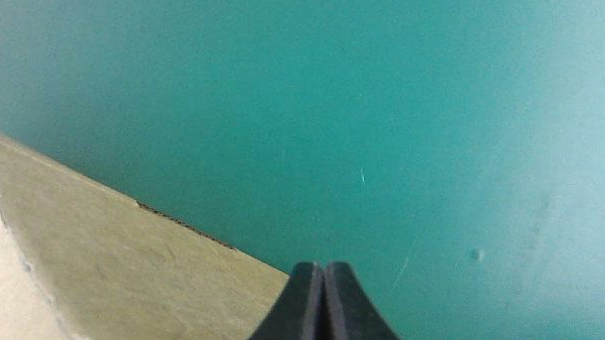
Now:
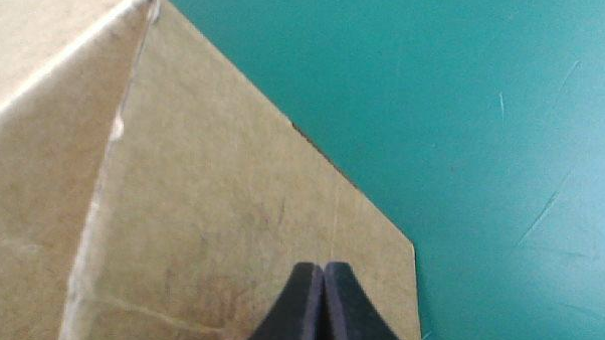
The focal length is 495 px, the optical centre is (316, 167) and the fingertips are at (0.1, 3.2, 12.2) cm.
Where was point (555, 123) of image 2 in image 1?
[406, 195]
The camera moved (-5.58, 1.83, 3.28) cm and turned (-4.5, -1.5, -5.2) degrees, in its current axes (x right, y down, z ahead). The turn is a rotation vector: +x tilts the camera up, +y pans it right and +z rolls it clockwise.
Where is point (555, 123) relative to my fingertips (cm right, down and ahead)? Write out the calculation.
Same point in image 1: (406, 195)
Lens distortion: small
With the camera's turn undone = (406, 195) rotated by (4.5, 1.5, 5.2) degrees = (418, 165)
Disparity in x = 418 - 555 = -137 px
Pixels from centre = 418 - 316 = 102 px
Depth = (focal length · move right - pixels from centre · move ahead) / disparity = (495 · (-5.58) - 102 · 3.28) / (-137) = (-2762.1 - 334.56) / (-137) = -3096.66 / (-137) = 22.6 cm
Right of the camera = (x - centre x) · depth / focal length = (555 - 316) · 22.6 / 495 = 10.9 cm
Down from the camera = (y - centre y) · depth / focal length = (123 - 167) · 22.6 / 495 = -2.0 cm
Offset = (right, down, depth) - fingertips = (10.9, -2.0, 22.6) - (0.1, 3.2, 12.2) = (10.8, -5.2, 10.4) cm
Would closing now pinch that exact spot? no
